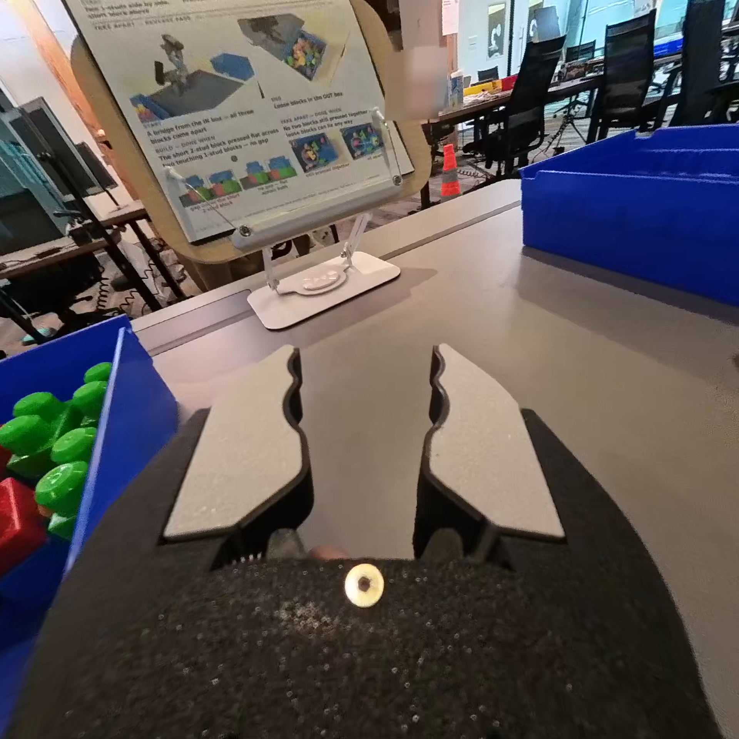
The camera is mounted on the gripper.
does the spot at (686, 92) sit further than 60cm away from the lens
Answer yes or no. Yes.
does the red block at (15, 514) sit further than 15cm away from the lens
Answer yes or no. Yes.
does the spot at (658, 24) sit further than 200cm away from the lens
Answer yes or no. Yes.
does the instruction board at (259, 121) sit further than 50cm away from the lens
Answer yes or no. No.
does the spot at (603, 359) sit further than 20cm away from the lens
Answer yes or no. Yes.
